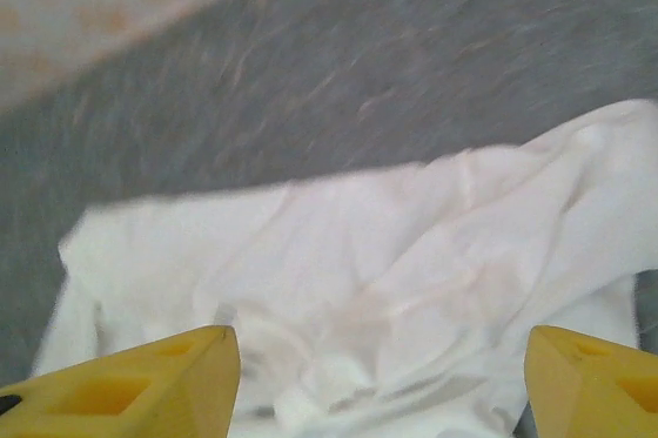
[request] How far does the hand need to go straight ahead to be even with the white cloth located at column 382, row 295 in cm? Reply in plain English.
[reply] Roughly 17.7 cm ahead of the tips.
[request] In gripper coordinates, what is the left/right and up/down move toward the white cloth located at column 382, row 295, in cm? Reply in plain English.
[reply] Shift 0.1 cm to the right and 13.8 cm down.
